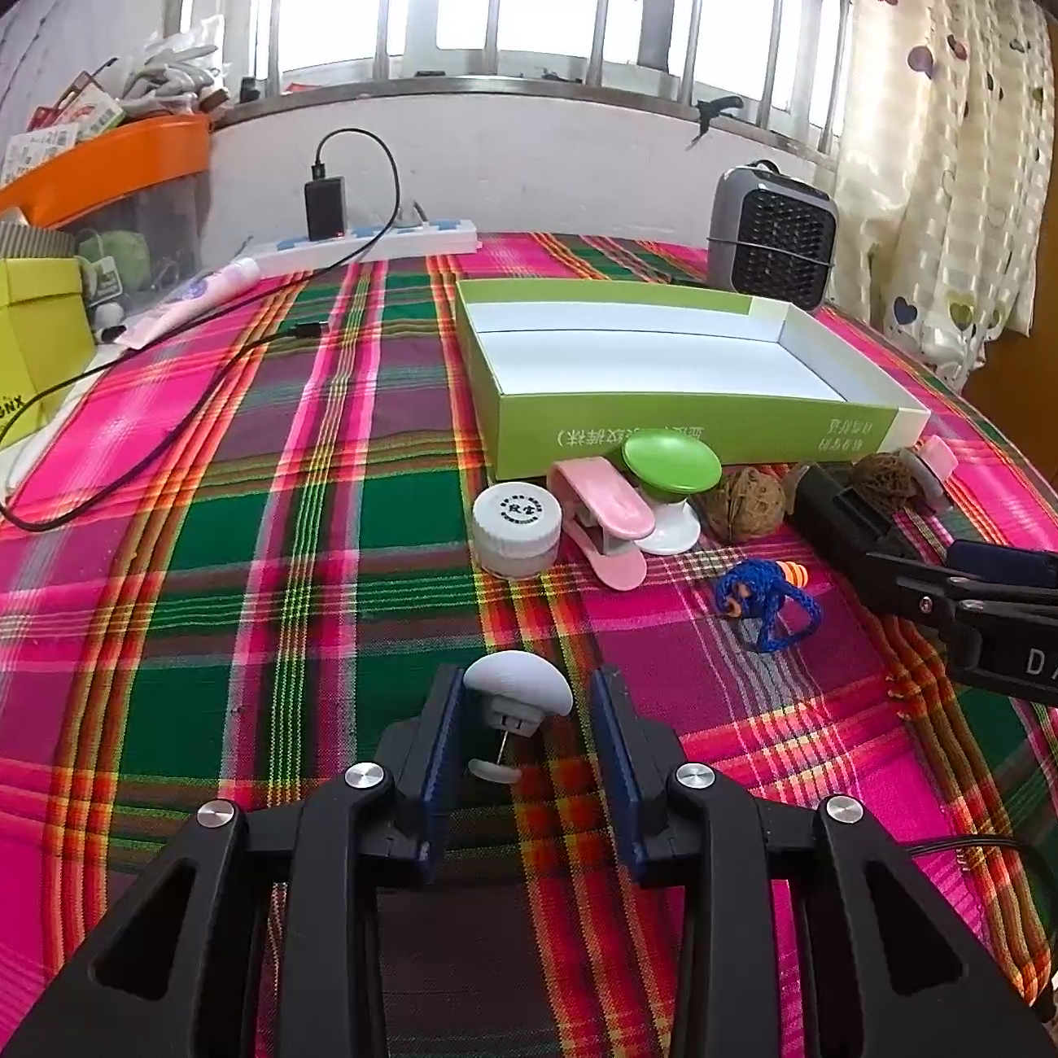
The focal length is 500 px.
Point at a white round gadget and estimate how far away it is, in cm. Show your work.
Location: (516, 516)
Edges: (514, 579), (518, 482)
Apparent size = √((518 - 514)² + (579 - 482)²) = 97 px
Physical size ≈ 3.0 cm
Depth = focal length · physical size / apparent size = 500 · 3.0 / 97 = 15.5 cm
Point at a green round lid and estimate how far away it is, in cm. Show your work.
Location: (670, 461)
Edges: (623, 445), (720, 477)
Apparent size = √((720 - 623)² + (477 - 445)²) = 102 px
Physical size ≈ 3.3 cm
Depth = focal length · physical size / apparent size = 500 · 3.3 / 102 = 16.2 cm
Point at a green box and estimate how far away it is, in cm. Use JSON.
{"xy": [574, 365], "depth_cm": 25.2}
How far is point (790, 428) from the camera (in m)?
0.19
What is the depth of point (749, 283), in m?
0.34
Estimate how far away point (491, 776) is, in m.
0.11
